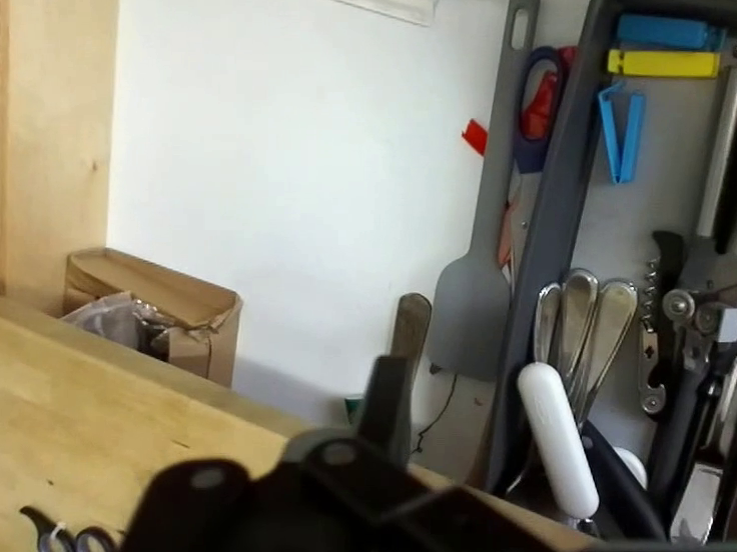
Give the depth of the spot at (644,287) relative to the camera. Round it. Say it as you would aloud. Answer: forty-five centimetres
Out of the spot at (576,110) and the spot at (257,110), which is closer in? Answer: the spot at (576,110)
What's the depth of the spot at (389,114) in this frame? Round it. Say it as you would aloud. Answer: fifty-three centimetres
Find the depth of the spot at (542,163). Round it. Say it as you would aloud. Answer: forty-six centimetres
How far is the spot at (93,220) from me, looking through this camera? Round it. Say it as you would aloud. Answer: sixty-seven centimetres
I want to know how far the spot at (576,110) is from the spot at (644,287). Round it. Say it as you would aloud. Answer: twelve centimetres
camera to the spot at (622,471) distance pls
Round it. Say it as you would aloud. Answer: forty-seven centimetres
